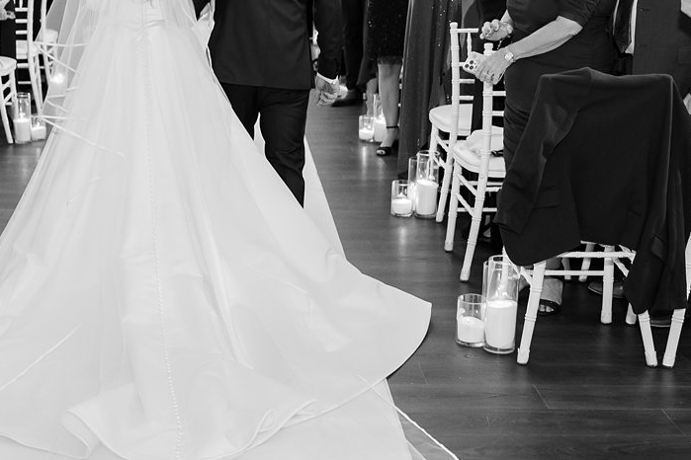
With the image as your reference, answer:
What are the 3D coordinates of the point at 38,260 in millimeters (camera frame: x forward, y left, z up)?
(3824, 994, -98)

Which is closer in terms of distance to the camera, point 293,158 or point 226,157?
point 226,157

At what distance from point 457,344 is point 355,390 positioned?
2.39 ft

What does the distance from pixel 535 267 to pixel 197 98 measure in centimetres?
123

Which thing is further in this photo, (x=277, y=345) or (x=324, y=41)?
(x=324, y=41)

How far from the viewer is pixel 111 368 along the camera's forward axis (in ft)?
10.9

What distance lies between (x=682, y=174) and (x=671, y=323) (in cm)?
53

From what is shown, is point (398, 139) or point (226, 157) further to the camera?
point (398, 139)

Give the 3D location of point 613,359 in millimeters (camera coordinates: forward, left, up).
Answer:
(4083, -875, -427)

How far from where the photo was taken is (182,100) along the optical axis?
3.89 metres

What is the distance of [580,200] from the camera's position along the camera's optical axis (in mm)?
3917

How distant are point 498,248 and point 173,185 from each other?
2011mm

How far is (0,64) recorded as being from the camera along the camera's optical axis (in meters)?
7.27

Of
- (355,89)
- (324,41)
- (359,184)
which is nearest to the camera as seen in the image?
(324,41)

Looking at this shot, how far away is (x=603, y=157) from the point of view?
3.87 metres

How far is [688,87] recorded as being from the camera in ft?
15.0

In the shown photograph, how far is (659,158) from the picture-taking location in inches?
150

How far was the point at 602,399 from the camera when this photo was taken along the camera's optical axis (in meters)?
3.75

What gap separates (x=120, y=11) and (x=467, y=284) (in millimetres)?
1805

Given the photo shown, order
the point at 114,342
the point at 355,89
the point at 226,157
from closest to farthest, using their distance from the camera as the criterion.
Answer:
the point at 114,342, the point at 226,157, the point at 355,89

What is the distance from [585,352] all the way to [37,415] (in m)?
1.87

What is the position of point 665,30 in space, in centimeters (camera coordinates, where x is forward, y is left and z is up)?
(439, -113, 71)

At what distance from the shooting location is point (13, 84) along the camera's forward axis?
7273 millimetres
